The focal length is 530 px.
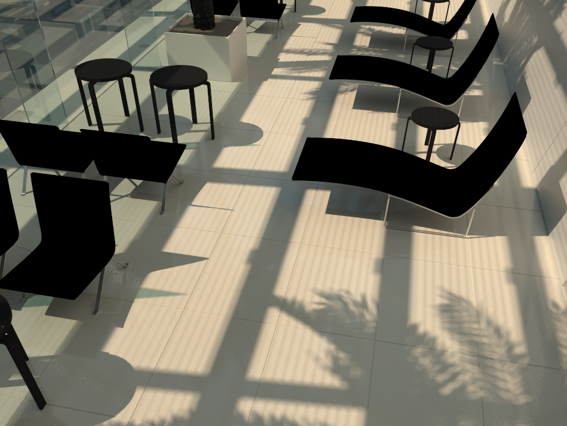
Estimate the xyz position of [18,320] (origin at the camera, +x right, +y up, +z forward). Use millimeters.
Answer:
(-2222, -893, 4309)

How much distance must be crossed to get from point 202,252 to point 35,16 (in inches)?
118

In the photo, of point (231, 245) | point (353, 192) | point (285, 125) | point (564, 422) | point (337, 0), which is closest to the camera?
point (564, 422)

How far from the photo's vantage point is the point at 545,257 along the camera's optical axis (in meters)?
5.11

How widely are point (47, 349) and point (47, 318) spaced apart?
35 cm

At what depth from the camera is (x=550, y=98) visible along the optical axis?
674 cm

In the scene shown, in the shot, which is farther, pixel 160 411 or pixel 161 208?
pixel 161 208

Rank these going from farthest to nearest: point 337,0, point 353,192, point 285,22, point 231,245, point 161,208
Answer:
point 337,0 → point 285,22 → point 353,192 → point 161,208 → point 231,245

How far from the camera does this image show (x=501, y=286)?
475 centimetres

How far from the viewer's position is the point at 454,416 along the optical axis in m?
3.59

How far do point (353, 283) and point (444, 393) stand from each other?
4.43ft

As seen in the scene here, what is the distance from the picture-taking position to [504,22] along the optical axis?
10.3m

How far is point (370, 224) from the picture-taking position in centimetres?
553

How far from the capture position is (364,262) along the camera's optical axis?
16.4ft

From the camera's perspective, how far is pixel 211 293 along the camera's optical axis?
15.2 feet

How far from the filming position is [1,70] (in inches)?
236

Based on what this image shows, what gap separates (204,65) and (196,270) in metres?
4.58

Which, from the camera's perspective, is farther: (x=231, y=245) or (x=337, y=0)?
(x=337, y=0)

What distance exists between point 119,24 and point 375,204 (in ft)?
16.9

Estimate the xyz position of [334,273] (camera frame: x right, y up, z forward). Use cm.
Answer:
(48, -56, 488)

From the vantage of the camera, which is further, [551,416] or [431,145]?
[431,145]

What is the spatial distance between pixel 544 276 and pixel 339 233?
6.46ft

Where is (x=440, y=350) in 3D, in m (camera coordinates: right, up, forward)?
(1.27, -1.09, 4.11)
